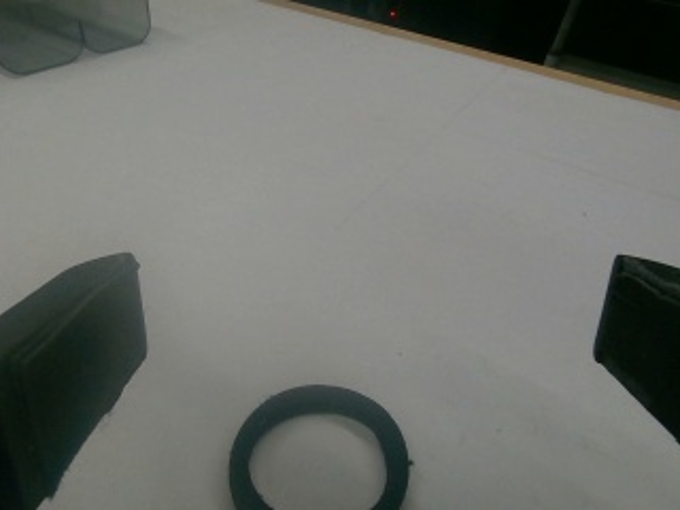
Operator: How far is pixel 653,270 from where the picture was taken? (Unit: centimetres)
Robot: 7.4
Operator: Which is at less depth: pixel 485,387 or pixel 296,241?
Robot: pixel 485,387
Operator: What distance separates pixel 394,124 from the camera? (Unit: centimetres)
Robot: 29.0
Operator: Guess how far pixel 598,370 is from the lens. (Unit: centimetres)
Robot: 15.9
